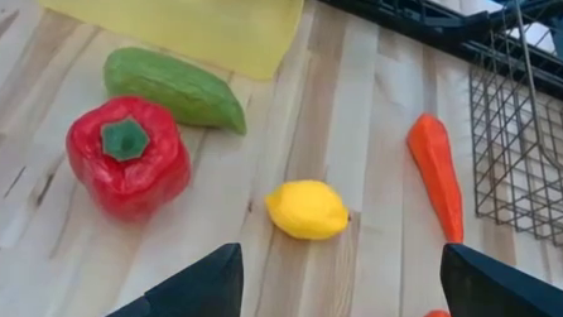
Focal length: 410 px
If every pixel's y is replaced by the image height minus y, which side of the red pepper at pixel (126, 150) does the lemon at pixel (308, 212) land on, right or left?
Right

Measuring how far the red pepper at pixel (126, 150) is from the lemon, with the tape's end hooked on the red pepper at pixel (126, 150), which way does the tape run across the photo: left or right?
Right

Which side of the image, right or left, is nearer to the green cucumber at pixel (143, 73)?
Left

